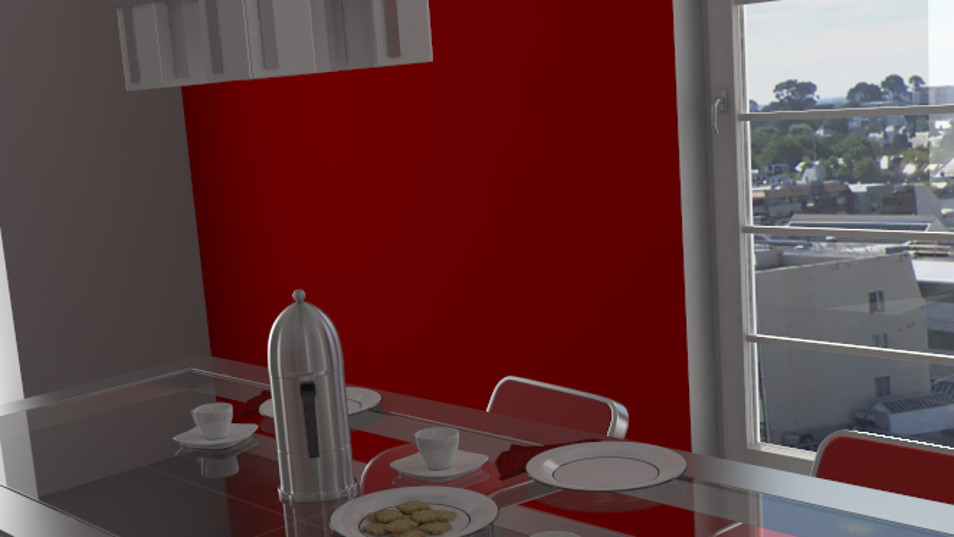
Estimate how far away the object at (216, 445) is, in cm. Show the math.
Edge pixels: (173, 437), (258, 428)
Physical span ≈ 14.1 cm
Apparent span = sqrt((258 - 173)^2 + (437 - 428)^2) = 85 px
Focal length ≈ 1280 px
Depth = focal length * physical span / apparent span = 1280 * 14.1 / 85 = 212.3 cm
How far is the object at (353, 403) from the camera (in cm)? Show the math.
Edge pixels: (262, 403), (380, 400)
Physical span ≈ 20.6 cm
Apparent span = sqrt((380 - 262)^2 + (403 - 400)^2) = 118 px
Depth = focal length * physical span / apparent span = 1280 * 20.6 / 118 = 223.5 cm
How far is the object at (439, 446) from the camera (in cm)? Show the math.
Edge pixels: (437, 426), (437, 470)
Physical span ≈ 6.4 cm
Apparent span = 470 - 426 = 44 px
Depth = focal length * physical span / apparent span = 1280 * 6.4 / 44 = 186.2 cm
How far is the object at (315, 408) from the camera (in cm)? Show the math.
Edge pixels: (298, 289), (318, 500)
Physical span ≈ 29.3 cm
Apparent span = sqrt((318 - 298)^2 + (500 - 289)^2) = 212 px
Depth = focal length * physical span / apparent span = 1280 * 29.3 / 212 = 176.9 cm
